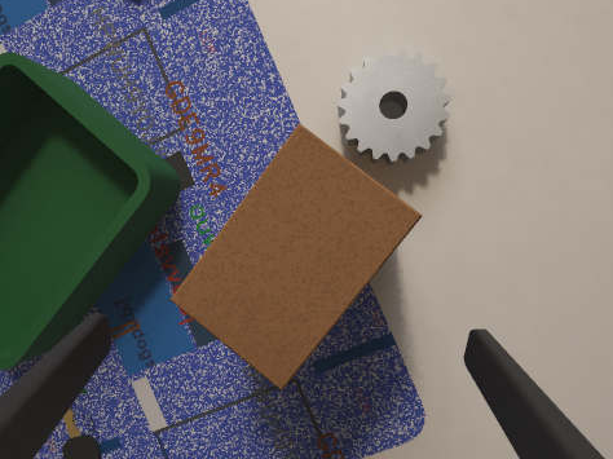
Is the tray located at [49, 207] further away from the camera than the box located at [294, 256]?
yep

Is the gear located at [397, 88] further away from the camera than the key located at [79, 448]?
nope

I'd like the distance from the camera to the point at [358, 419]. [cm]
22 cm, roughly.

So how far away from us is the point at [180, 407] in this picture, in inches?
Its depth is about 9 in.

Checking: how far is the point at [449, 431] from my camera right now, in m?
About 0.22 m from the camera.

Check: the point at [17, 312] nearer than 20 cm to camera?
nope

